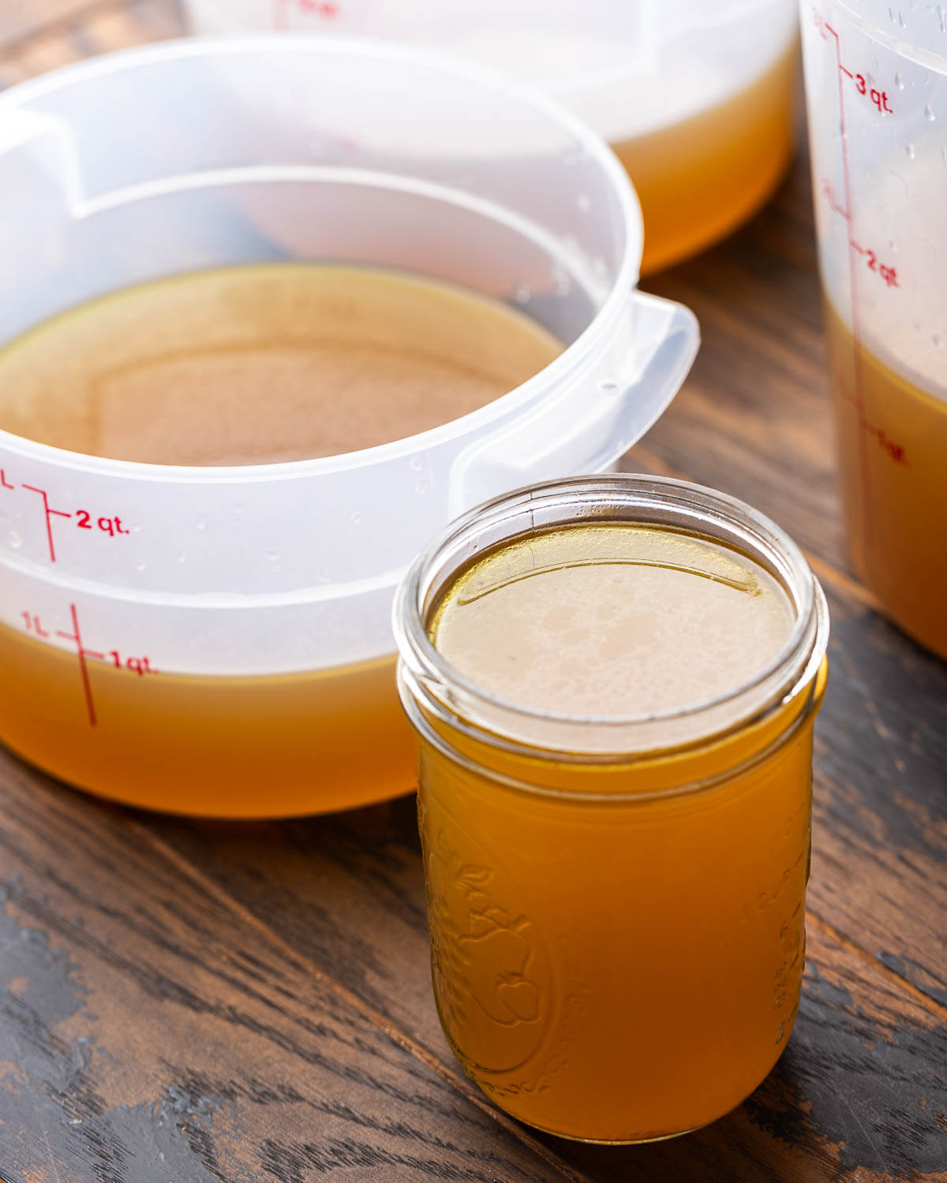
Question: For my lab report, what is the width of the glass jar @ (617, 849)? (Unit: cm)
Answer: 7.8 cm

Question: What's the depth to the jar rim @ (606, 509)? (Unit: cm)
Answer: 50.7 cm

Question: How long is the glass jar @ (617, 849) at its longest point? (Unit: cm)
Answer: 13.7 cm

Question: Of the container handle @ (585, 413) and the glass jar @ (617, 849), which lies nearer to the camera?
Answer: The glass jar

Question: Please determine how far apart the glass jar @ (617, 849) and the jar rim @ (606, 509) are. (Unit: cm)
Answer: 8.3 cm

